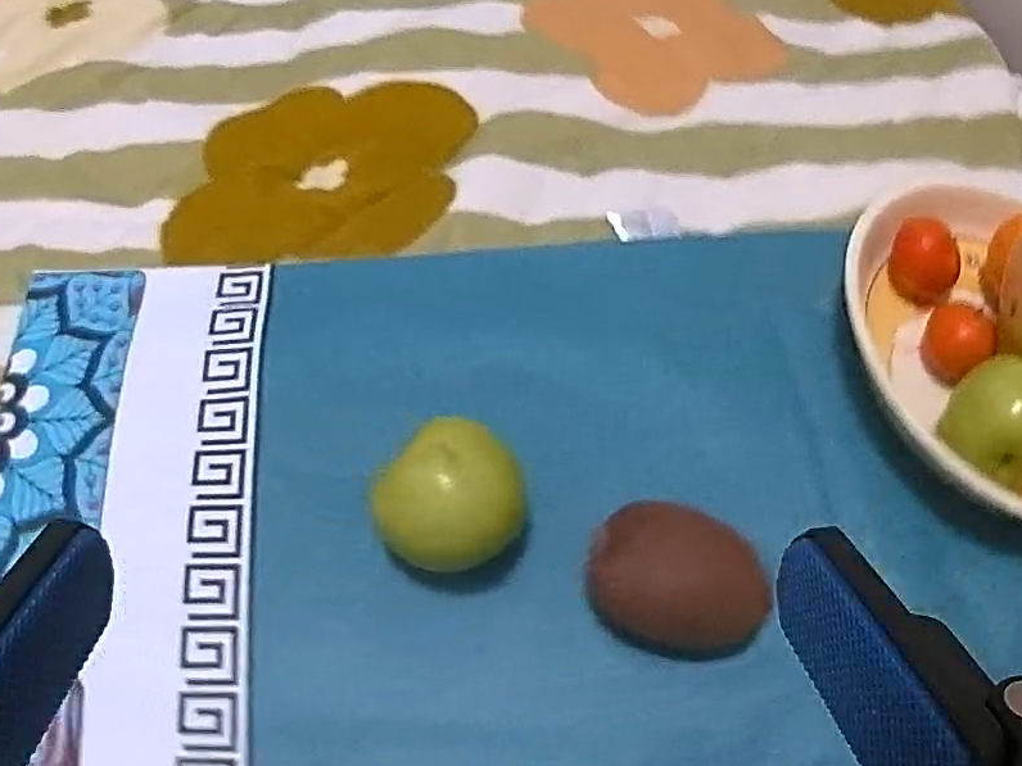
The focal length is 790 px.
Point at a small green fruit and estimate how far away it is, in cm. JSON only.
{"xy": [450, 495], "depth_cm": 24.7}
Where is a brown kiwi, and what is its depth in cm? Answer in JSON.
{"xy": [681, 579], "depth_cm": 23.5}
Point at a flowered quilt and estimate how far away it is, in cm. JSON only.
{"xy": [328, 57], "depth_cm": 78.8}
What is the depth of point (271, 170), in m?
0.695
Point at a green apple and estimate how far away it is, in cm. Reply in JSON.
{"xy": [1004, 418], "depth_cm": 24.4}
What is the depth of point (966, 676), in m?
0.066
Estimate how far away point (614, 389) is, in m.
0.322
